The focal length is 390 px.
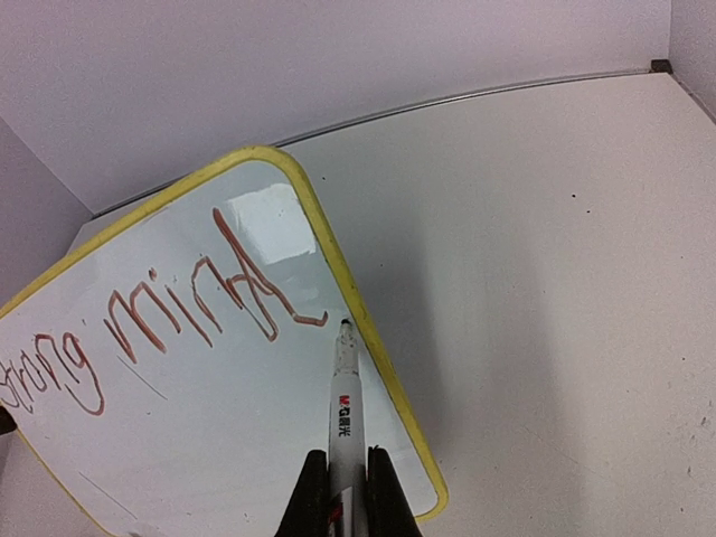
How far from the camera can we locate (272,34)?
443 millimetres

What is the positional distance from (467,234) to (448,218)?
0.088 ft

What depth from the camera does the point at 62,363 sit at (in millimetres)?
176

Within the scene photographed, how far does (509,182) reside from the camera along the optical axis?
340 millimetres

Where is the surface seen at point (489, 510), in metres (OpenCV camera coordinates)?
(0.084, 0.145, 0.193)

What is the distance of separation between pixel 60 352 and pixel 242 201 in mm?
148

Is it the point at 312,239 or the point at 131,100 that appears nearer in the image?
the point at 312,239

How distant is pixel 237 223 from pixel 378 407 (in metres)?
0.10

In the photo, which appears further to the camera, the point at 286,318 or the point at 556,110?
the point at 556,110

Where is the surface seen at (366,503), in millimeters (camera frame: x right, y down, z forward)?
(4, 53, 77)

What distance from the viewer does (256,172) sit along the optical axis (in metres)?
0.13

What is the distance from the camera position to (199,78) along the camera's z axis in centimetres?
50.5

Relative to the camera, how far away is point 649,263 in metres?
0.24

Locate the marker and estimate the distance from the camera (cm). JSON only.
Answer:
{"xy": [341, 392], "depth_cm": 11.3}

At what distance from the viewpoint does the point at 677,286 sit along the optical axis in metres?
0.22

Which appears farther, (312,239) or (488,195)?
(488,195)

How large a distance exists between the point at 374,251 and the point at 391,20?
12.07 inches

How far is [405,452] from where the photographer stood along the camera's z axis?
169mm
